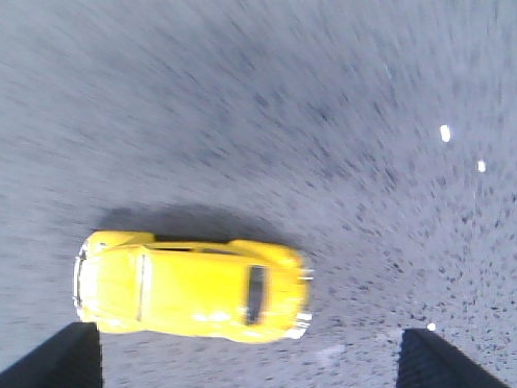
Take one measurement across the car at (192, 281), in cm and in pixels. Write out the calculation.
Actual size ≈ 4.2 cm
Edge pixels: (189, 335), (196, 240)
Apparent size = √((196 − 189)² + (335 − 240)²) = 95 px
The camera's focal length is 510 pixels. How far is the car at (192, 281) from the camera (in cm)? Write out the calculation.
Distance = focal length × actual size ÷ apparent size = 510 × 4.2 ÷ 95 = 22.5 cm
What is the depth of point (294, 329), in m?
0.232
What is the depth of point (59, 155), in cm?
26.6
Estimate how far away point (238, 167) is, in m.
0.256
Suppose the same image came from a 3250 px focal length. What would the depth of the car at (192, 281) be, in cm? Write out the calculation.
Distance = focal length × actual size ÷ apparent size = 3250 × 4.2 ÷ 95 = 143.7 cm
